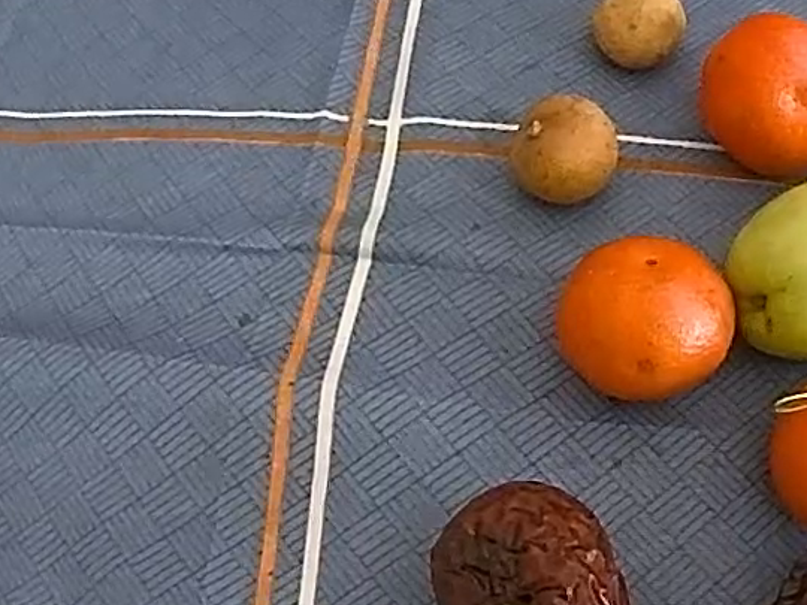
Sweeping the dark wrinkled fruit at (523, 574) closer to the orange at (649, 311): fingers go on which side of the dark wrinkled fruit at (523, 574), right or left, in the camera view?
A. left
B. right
A.
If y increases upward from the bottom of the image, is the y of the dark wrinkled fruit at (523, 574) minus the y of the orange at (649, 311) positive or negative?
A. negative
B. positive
A.
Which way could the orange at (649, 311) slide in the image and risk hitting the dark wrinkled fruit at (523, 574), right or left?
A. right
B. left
B.
